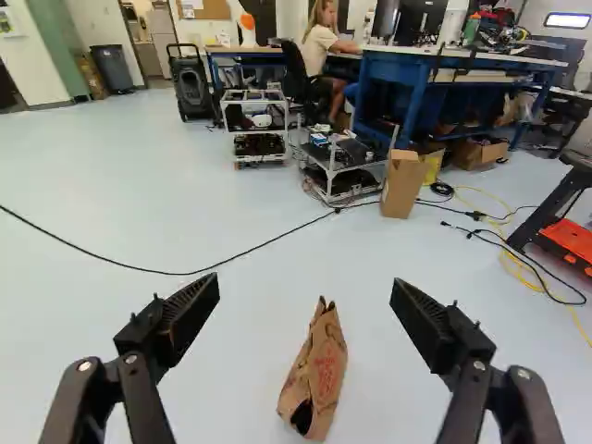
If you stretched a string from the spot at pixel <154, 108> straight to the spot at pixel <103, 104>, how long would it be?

3.9 ft

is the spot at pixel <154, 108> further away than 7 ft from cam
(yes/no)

Yes

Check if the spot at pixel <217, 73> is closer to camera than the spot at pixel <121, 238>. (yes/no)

No

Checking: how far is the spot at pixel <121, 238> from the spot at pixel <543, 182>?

12.5 ft

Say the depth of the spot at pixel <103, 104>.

13.8 ft

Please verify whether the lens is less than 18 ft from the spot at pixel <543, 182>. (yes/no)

Yes

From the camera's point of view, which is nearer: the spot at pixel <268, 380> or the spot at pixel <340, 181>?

The spot at pixel <268, 380>

